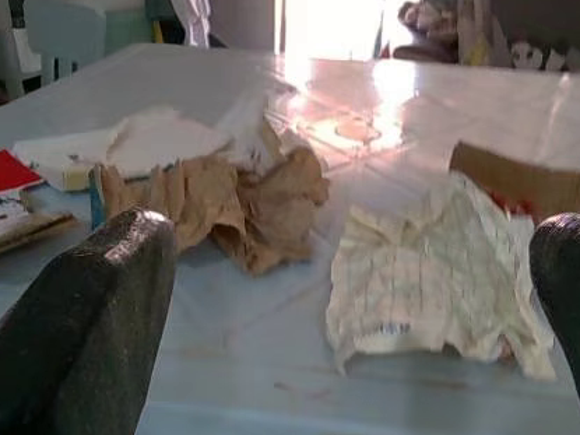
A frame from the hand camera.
**Question:** Say how much deeper the crumpled white paper located at (433, 270) sits than point (214, 427).
**Answer:** 0.059 meters, approximately.

**Question:** What's the depth of point (302, 227) in this frame?
**Answer:** That's 0.348 meters.

**Question:** Point (172, 148) — depth?
**Answer:** It's 0.465 meters away.

**Question:** Where along the depth axis is point (401, 361), counting from the camera?
**Answer:** 0.266 meters.

